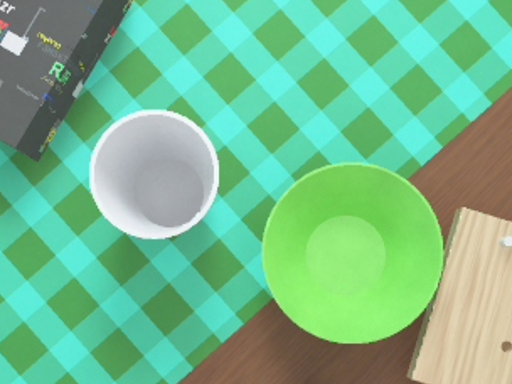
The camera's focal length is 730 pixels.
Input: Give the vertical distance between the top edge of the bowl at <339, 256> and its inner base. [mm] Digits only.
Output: 36
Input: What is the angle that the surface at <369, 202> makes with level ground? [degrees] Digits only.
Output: 50
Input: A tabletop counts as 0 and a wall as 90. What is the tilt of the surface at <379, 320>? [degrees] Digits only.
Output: 50
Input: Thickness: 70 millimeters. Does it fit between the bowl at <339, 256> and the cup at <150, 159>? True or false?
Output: False
